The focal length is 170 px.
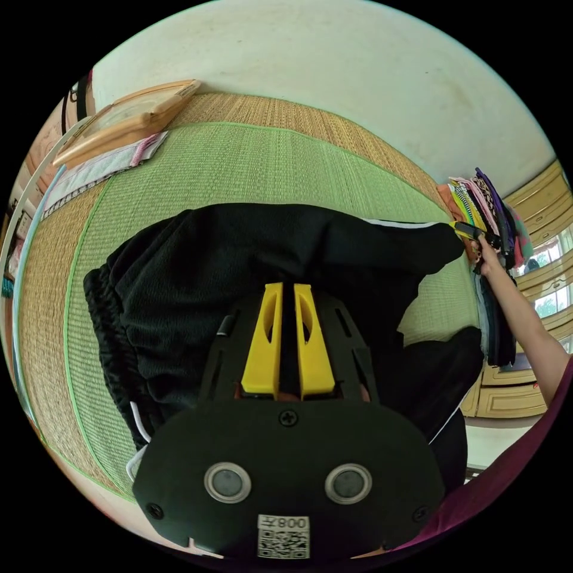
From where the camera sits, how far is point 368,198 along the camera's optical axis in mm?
355

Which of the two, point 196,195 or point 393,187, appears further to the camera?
point 393,187

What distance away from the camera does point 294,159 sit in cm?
30.7

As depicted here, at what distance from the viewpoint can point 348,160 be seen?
0.38 meters

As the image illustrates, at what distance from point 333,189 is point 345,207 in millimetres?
51

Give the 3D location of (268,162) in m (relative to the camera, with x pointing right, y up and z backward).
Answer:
(-0.040, 0.271, -0.289)

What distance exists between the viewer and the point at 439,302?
1.184 feet

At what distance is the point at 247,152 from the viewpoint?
0.915 ft

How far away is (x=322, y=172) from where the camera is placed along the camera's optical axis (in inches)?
12.85

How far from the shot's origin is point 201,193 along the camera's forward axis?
0.762 ft

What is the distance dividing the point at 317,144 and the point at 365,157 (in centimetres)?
19.6

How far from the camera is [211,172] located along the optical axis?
24.6cm

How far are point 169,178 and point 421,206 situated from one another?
30.72 inches

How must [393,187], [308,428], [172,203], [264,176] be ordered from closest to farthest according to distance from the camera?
[308,428], [172,203], [264,176], [393,187]

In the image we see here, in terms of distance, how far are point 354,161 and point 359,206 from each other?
0.646ft

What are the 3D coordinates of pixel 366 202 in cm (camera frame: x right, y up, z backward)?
(18.8, 21.5, -34.7)

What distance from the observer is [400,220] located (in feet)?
1.26

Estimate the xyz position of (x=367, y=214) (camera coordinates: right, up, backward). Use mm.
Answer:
(182, 177, -338)

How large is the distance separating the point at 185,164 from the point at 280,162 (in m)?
0.19

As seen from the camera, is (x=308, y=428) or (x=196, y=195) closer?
(x=308, y=428)

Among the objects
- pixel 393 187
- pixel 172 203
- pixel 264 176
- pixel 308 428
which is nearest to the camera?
pixel 308 428

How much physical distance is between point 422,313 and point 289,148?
0.51 meters
